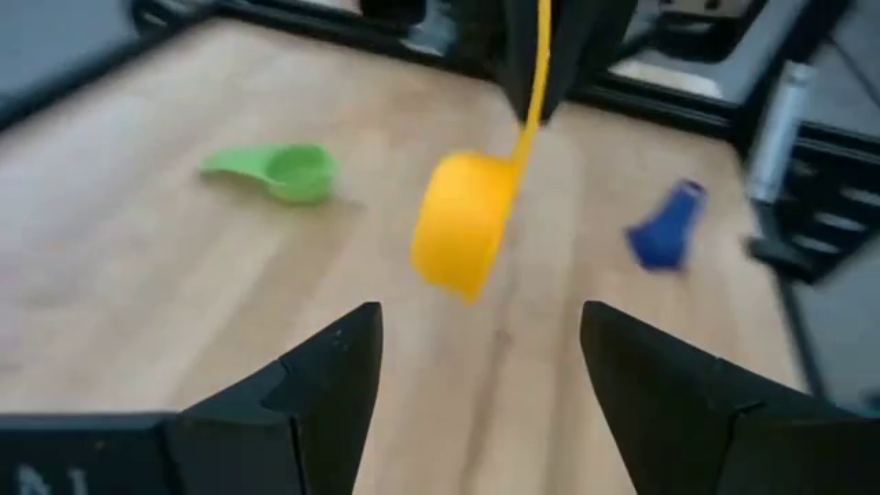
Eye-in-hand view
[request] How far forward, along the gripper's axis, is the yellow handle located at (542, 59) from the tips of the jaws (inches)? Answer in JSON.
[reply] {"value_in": 3.3}
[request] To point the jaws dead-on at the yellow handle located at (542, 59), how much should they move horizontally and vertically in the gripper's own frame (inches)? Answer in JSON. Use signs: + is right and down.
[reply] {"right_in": 1.0, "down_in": -2.6}
